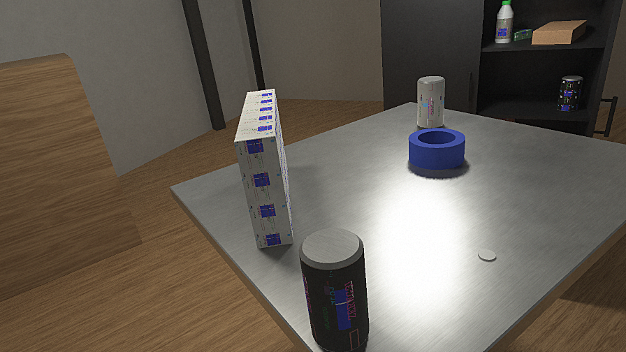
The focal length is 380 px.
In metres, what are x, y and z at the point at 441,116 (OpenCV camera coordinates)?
(0.328, -0.150, 0.964)

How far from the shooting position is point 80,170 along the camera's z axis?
1642mm

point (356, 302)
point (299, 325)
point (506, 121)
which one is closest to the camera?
point (356, 302)

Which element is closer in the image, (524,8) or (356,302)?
(356,302)

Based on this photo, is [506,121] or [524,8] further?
[524,8]

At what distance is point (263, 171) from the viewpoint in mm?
540

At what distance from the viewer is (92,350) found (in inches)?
52.24

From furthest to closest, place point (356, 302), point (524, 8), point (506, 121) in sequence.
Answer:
point (524, 8) > point (506, 121) > point (356, 302)

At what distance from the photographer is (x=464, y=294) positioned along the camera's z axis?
1.519 feet

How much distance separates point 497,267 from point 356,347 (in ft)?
0.74

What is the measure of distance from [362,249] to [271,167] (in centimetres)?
21.4

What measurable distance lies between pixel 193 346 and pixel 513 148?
115.6 centimetres

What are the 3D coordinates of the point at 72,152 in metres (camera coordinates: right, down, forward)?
(-1.020, -0.099, 1.603)

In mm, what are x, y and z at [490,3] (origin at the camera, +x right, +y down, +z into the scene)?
(742, -719, 1580)

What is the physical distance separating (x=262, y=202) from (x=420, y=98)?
574 mm

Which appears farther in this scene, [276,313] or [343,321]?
[276,313]

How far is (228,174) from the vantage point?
2.843 ft

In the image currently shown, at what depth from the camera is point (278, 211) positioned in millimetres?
570

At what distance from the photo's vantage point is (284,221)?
579 mm

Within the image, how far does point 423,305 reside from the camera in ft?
1.49

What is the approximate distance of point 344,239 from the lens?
0.39 metres

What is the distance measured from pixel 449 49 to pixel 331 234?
1.28 metres

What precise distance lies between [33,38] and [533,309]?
2.70 metres
